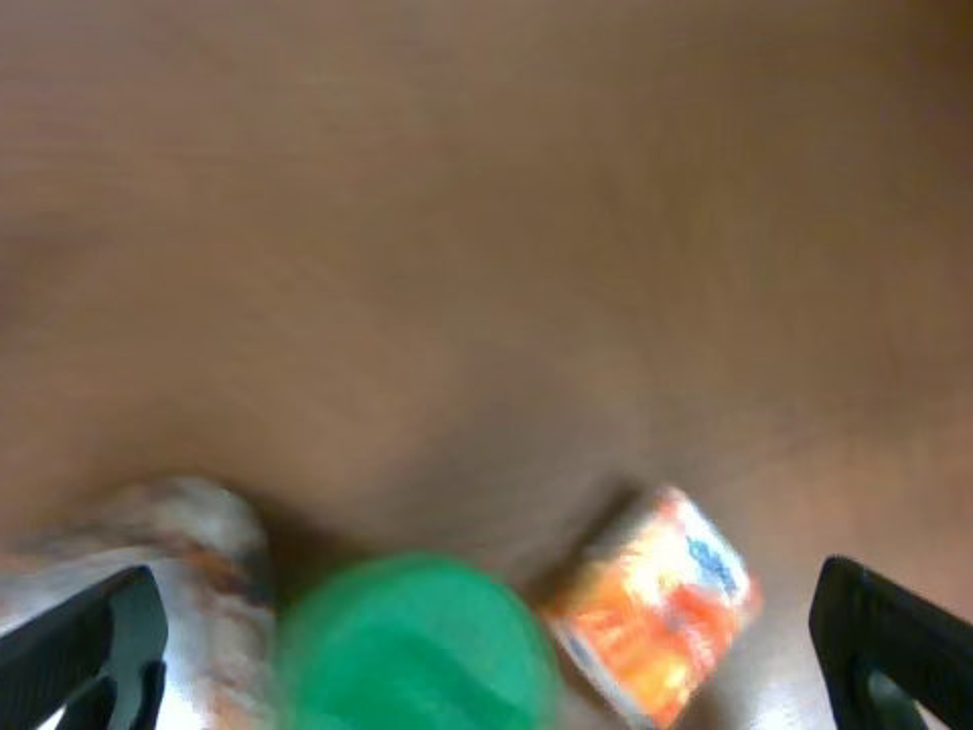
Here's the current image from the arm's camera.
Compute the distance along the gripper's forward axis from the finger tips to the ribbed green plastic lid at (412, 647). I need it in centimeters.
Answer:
3.3 cm more.
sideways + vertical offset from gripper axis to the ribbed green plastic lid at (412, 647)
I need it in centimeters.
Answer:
Shift 1.7 cm to the left and 4.8 cm down.
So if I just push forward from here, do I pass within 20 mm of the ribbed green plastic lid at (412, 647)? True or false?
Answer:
False
